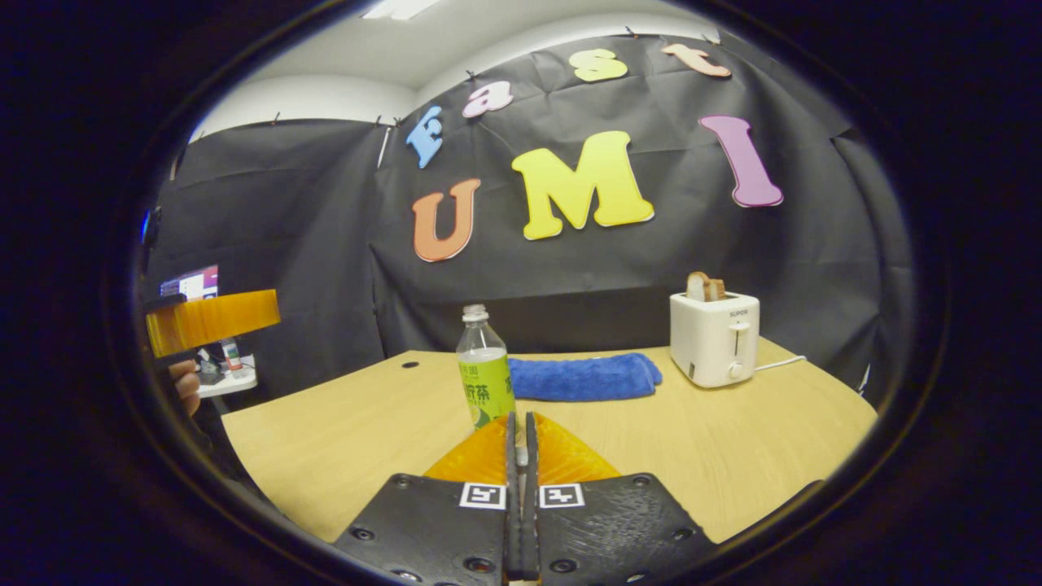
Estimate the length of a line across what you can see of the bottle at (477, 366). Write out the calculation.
Real span ≈ 5.8 cm
Edge pixels: (459, 369), (508, 361)
Span in the image = √((508 - 459)² + (369 - 361)²) = 50 px
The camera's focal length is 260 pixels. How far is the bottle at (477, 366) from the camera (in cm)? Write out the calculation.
Distance from the camera = focal length · real span / span in the image = 260 · 5.8 / 50 = 30.2 cm
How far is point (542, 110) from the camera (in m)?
0.652
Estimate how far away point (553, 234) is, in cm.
67.1
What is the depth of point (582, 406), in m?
0.398
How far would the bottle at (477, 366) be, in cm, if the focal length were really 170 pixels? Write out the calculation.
Distance from the camera = focal length · real span / span in the image = 170 · 5.8 / 50 = 19.7 cm
